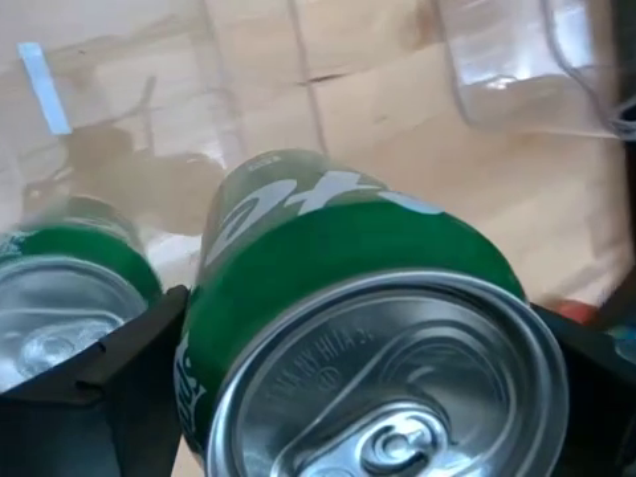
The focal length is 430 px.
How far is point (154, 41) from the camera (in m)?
0.230
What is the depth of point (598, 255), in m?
0.420
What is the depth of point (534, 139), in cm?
36.0
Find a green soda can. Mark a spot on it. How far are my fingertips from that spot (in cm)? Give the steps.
Where the fingertips would meet: pixel (334, 309), depth ≈ 10.9 cm
Green soda can: pixel (371, 365), depth ≈ 7.0 cm
Ahead = object depth − fingertip depth = 7.0 − 10.9 = -3.9 cm
Right of the fingertips ≈ 0.2 cm
Down from the fingertips ≈ 0.2 cm
Total distance = √(ahead² + right² + down²) = √((-3.9)² + 0.2² + 0.2²) = 3.9 cm
